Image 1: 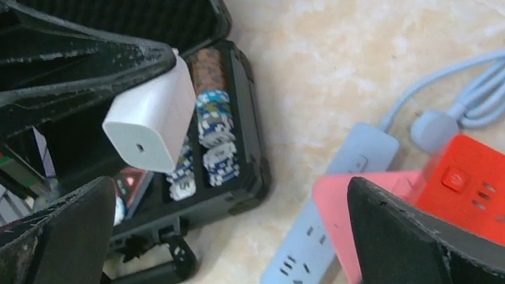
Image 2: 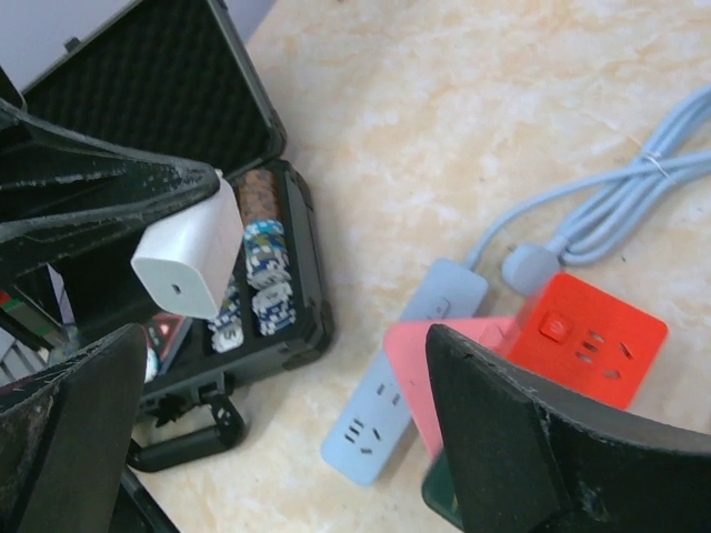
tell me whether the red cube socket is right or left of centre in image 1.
Right.
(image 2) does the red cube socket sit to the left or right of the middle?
Right.
